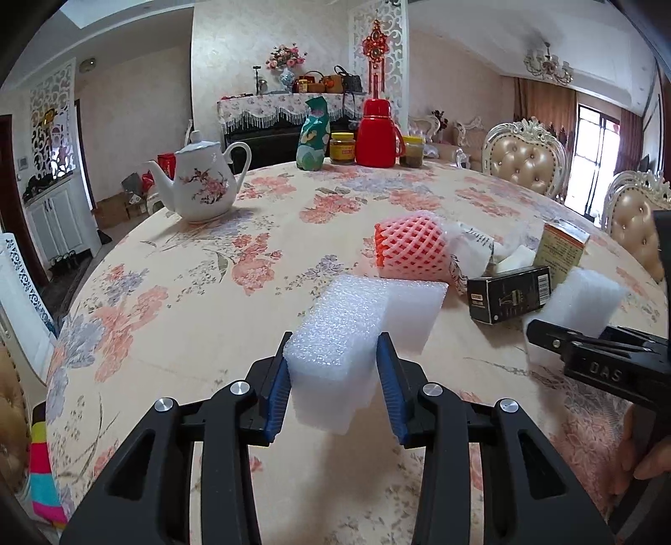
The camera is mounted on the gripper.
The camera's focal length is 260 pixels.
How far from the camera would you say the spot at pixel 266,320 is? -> around 0.23 meters
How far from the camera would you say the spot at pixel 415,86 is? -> around 2.85 meters
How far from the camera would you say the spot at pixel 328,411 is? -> around 0.10 meters
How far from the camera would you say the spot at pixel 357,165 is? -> around 0.81 meters
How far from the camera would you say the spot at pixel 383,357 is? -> around 0.10 meters
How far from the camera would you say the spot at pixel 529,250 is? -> around 0.24 meters
